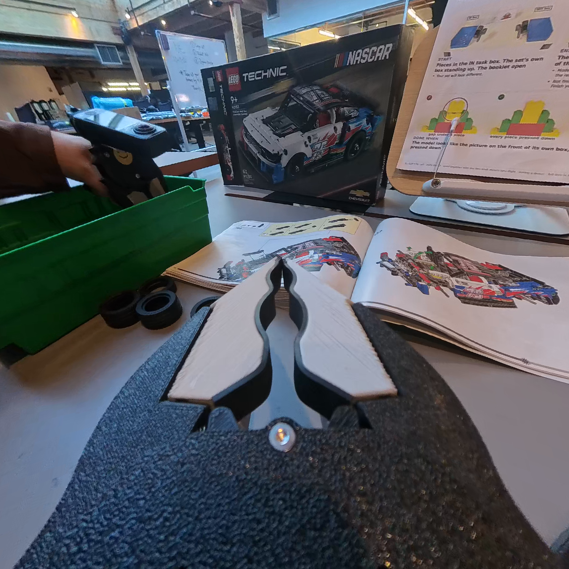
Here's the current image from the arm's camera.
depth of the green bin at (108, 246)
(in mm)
Approximately 270 millimeters.
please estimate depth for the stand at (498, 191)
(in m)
Approximately 0.317 meters.
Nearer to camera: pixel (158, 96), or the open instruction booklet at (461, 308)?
The open instruction booklet at (461, 308).
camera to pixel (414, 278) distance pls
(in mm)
Approximately 247 millimeters.
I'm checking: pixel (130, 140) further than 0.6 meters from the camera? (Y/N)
N.
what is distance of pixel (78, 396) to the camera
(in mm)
Approximately 204 millimeters.
